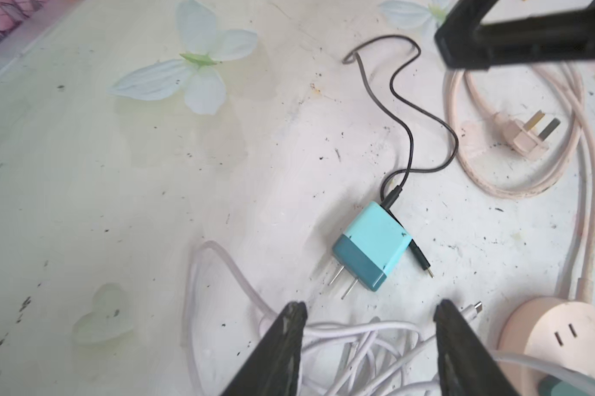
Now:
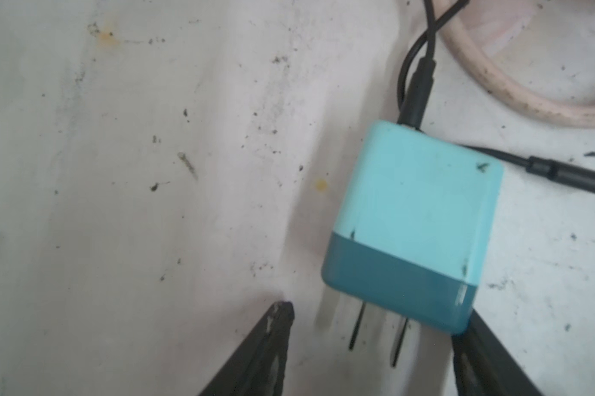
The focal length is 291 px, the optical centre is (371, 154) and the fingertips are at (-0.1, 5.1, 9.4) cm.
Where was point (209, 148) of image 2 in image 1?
[348, 151]
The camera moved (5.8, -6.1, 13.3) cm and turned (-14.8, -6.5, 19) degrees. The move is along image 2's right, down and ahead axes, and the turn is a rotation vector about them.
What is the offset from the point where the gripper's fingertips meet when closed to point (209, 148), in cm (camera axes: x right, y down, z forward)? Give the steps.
Match in image 1: (348, 151)
Lens distortion: small
With the camera's turn undone = (348, 151) rotated by (14.8, 6.5, -19) degrees = (368, 78)
Shift in x = 368 - 209 = 159 px
Pixels from centre = 368 - 371 = -3 px
Depth = (focal length * move right - pixels from centre * move ahead) / shift = (291 * 5.8 - (-3) * 13.3) / 159 = (1687.8 - (-39.9)) / 159 = 1727.7 / 159 = 10.9 cm
Right of the camera = (x - centre x) * depth / focal length = (209 - 371) * 10.9 / 291 = -6.1 cm
Down from the camera = (y - centre y) * depth / focal length = (148 - 154) * 10.9 / 291 = -0.2 cm
Offset = (right, down, depth) - fingertips = (-6.1, -0.2, 10.9) - (-0.1, 5.1, 9.4) = (-6.0, -5.3, 1.5) cm
Between the fingers? no
